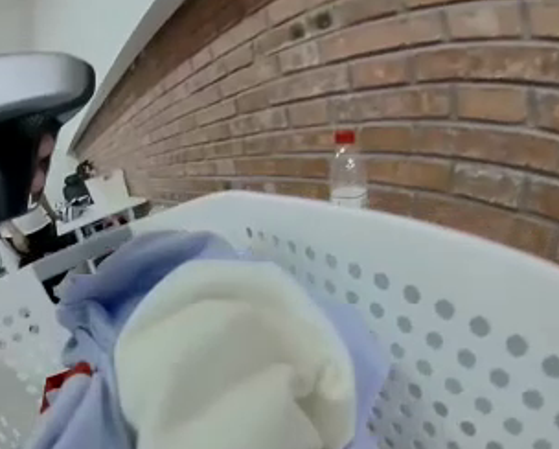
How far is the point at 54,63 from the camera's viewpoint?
0.334 ft

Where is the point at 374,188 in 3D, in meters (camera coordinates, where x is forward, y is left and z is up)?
(0.609, -0.192, 0.074)

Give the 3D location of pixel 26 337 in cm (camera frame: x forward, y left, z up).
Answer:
(13.1, 17.8, -7.6)

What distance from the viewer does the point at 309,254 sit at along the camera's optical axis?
17.6 centimetres

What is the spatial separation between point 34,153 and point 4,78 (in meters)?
0.049

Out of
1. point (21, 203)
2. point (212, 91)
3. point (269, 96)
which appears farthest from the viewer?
point (212, 91)

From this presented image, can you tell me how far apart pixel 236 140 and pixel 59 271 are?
768mm

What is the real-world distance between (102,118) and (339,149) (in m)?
2.034

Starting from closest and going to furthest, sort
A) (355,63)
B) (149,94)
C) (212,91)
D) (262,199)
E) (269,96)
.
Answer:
(262,199), (355,63), (269,96), (212,91), (149,94)

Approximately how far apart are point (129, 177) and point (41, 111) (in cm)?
192.8

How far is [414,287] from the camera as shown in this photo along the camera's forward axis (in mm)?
129

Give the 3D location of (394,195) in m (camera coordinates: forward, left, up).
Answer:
(0.580, -0.223, 0.059)

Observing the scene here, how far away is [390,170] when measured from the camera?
1.875ft

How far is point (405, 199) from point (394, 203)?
25mm

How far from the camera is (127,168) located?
5.729 ft

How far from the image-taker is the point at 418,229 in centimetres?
12.5

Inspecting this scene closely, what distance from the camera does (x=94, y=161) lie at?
8.241 ft

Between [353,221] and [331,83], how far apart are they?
0.535m

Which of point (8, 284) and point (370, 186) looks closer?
point (8, 284)

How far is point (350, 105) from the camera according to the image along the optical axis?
1.921 feet

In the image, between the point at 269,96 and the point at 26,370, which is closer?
the point at 26,370

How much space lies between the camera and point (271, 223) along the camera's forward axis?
0.640ft
